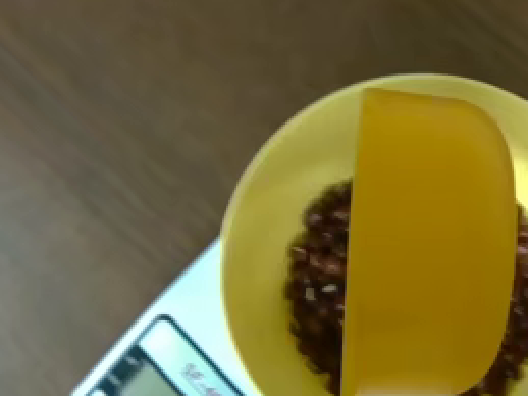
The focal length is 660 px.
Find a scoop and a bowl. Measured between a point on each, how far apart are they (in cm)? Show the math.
Scoop: pixel (433, 211), depth ≈ 11.6 cm
Bowl: pixel (300, 164), depth ≈ 22.0 cm
Difference across the image ≈ 4.0 cm
Depth difference = 22.0 − 11.6 = 10.4 cm
Distance = √(difference across the image² + depth difference²) = √(4.0² + 10.4²) = 11.1 cm
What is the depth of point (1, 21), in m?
0.325
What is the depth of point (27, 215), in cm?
30.3
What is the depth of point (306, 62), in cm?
30.4
